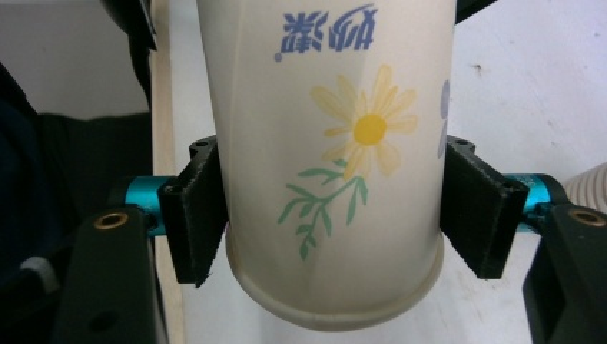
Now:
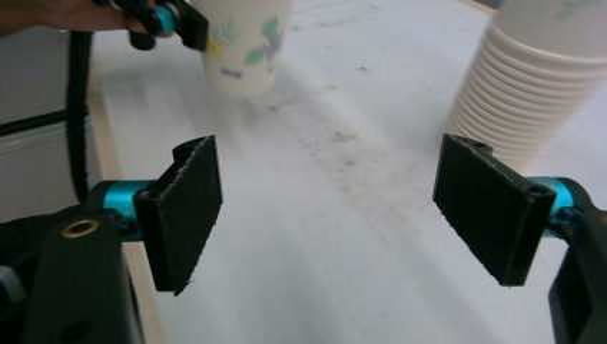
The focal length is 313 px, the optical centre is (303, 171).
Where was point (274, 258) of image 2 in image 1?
hidden
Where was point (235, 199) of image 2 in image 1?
hidden
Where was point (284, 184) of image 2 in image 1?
hidden
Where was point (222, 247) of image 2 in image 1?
hidden
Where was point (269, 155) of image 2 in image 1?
hidden
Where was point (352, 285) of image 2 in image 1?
out of view
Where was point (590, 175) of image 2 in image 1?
out of view
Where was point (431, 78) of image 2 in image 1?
[558, 107]
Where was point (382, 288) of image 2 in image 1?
out of view
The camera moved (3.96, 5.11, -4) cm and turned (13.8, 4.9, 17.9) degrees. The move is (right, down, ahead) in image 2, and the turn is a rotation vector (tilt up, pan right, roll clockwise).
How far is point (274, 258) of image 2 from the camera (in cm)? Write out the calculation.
In image 1: hidden, so can't triangulate
Depth by eye: about 19.8 cm
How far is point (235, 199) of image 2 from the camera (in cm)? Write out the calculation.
In image 1: hidden, so can't triangulate
Depth by eye: about 22.8 cm
